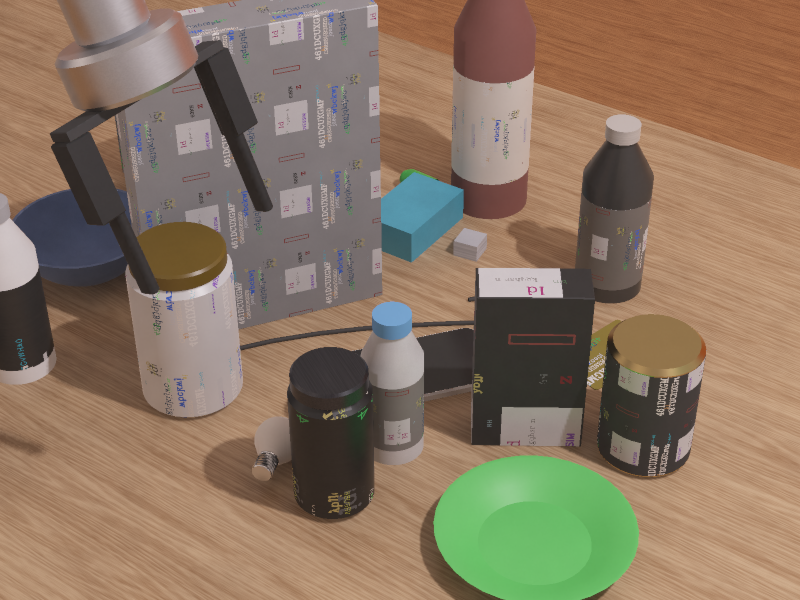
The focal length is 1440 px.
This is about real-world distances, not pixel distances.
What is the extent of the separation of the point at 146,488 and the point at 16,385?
0.177m

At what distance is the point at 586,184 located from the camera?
49.17 inches

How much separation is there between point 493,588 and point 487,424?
0.541 feet

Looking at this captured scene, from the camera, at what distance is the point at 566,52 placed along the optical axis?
3.318 m

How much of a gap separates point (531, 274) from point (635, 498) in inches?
7.52

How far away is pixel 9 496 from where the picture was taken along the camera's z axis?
1.111 m

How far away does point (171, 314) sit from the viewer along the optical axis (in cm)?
111.0

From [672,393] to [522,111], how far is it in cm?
38.5

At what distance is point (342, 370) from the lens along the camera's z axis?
103.4cm

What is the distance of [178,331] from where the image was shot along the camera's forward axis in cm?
112.0

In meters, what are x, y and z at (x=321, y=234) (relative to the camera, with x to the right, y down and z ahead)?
(-0.068, -0.057, 1.248)

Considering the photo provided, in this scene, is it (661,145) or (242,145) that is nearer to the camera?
(242,145)

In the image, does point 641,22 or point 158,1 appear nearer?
point 158,1

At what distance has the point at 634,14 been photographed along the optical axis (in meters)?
3.472

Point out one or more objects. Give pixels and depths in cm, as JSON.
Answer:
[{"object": "box", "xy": [531, 355], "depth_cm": 109.6}, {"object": "bulb", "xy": [271, 447], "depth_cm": 111.2}]

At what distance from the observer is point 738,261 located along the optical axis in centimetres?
135.3

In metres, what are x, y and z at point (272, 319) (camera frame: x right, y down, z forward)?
(-0.113, 0.017, 1.282)

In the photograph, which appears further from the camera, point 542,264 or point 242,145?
point 542,264
